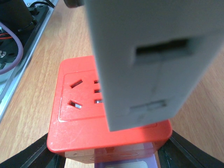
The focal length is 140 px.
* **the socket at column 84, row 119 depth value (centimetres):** 6.4
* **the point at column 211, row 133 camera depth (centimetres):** 14.0
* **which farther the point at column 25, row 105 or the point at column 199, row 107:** point at column 25, row 105
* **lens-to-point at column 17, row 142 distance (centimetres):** 15.7
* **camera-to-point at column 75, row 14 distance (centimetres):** 32.7
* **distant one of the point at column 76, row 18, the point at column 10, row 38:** point at column 76, row 18
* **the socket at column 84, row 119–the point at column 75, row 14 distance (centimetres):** 32.7
